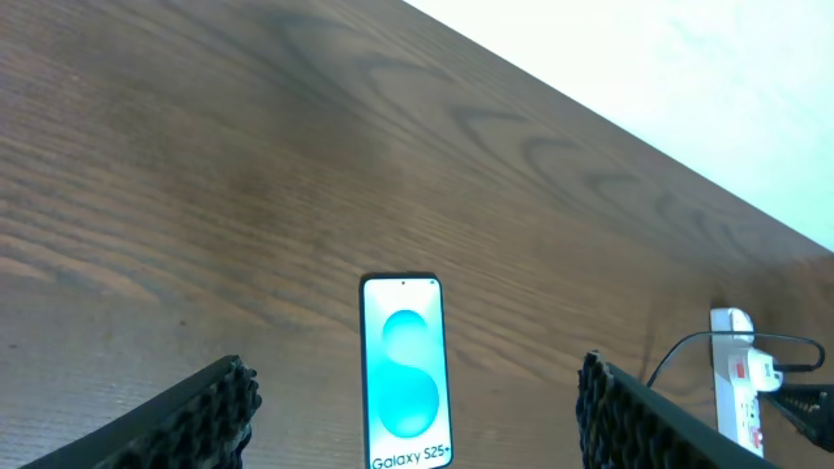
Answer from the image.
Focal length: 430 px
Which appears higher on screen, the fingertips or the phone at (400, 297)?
The phone at (400, 297)
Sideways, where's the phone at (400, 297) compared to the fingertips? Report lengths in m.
Left: 0.017 m
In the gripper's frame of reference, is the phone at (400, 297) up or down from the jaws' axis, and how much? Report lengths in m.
Down: 0.133 m
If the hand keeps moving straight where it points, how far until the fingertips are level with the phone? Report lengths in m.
Roughly 0.228 m
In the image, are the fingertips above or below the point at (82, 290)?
Below
